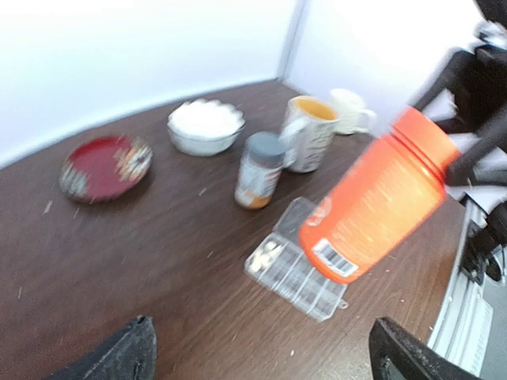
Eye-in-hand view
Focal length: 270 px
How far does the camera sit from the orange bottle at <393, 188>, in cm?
12.7 cm or so.
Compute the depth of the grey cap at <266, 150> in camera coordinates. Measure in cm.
The grey cap at <266, 150> sits about 33.9 cm away.
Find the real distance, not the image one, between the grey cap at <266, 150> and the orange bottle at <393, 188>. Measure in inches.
Just about 9.0 in.
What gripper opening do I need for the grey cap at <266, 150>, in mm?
About 51 mm, judging by the image.
